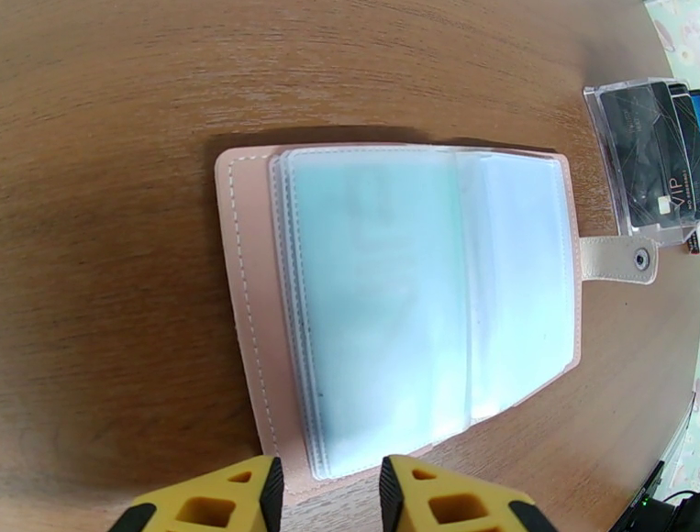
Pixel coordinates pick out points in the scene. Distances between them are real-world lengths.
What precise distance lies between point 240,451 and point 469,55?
163 mm

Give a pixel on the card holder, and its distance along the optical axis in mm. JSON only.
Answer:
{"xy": [400, 296], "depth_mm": 111}

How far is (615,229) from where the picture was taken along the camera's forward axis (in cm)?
18.8

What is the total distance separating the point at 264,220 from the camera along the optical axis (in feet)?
0.319

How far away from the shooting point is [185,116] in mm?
90

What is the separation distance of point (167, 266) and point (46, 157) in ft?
0.155

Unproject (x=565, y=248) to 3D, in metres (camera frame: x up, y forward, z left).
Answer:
(0.008, 0.152, -0.096)

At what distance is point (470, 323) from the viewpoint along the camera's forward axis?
124 millimetres

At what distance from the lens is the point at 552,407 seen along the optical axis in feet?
0.537

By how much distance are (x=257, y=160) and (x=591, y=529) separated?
0.381 metres

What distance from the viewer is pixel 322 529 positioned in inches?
4.36

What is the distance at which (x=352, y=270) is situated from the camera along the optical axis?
0.104 metres

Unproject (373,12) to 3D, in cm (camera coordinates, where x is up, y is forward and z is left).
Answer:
(8.9, 11.4, -0.9)

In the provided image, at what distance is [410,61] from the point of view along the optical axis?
0.120 metres

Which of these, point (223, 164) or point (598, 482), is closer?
point (223, 164)

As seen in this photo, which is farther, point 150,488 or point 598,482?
point 598,482

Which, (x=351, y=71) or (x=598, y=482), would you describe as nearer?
(x=351, y=71)

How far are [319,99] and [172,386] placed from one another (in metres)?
0.091
